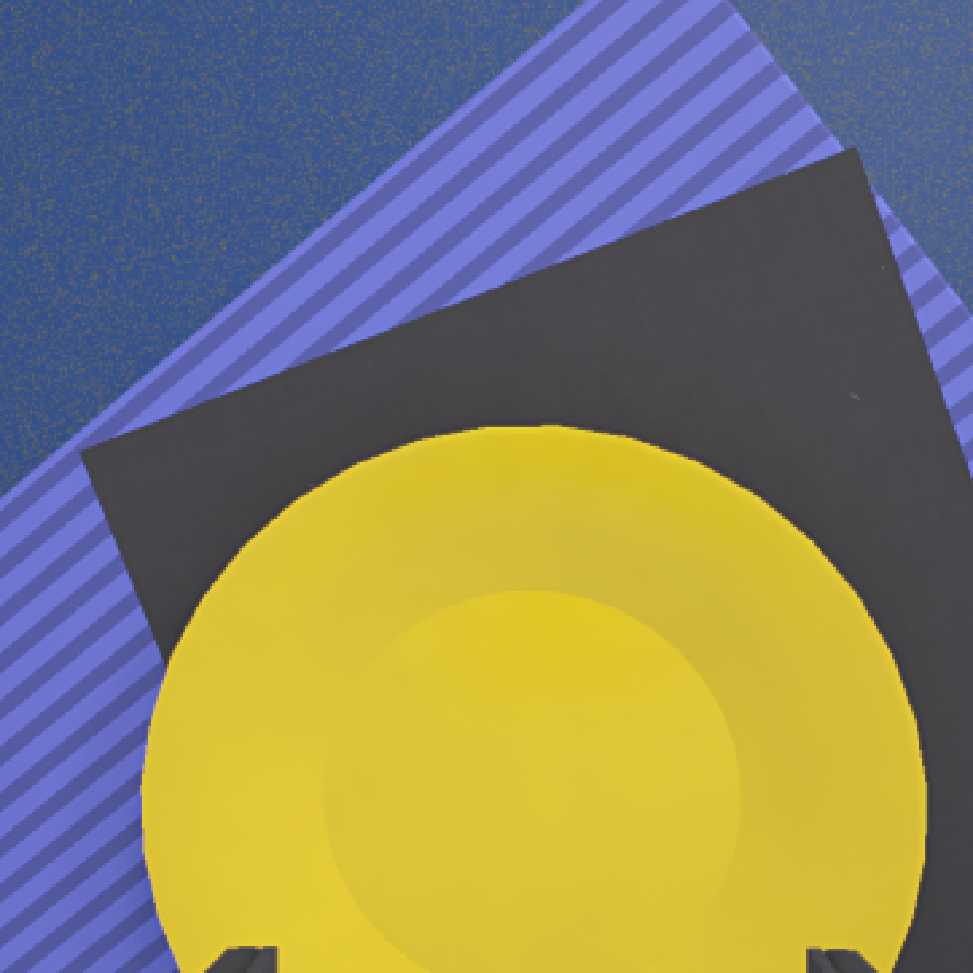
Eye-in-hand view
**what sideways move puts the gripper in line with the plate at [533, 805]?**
left: 2 mm

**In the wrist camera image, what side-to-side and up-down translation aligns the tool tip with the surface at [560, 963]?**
right: 5 mm, down: 60 mm

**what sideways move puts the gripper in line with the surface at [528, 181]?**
left: 4 mm

